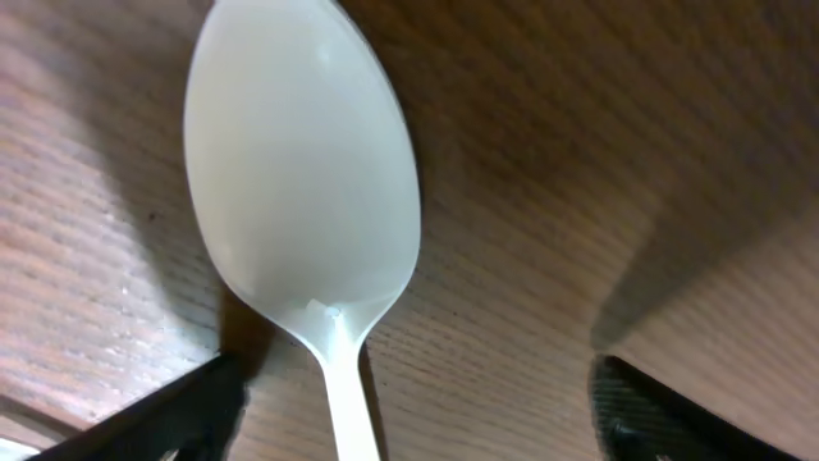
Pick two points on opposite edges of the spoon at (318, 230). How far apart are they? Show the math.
Real span ≈ 3.8 cm
Edge pixels: (201, 230), (419, 230)
Span in the image = 419 - 201 = 218 px
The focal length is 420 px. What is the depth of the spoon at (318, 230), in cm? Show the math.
Depth = focal length × real span / span in the image = 420 × 3.8 / 218 = 7.3 cm
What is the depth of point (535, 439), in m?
0.124
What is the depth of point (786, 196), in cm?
8.2
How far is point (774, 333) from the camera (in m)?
0.106
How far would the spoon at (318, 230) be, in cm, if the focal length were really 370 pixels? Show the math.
Depth = focal length × real span / span in the image = 370 × 3.8 / 218 = 6.4 cm
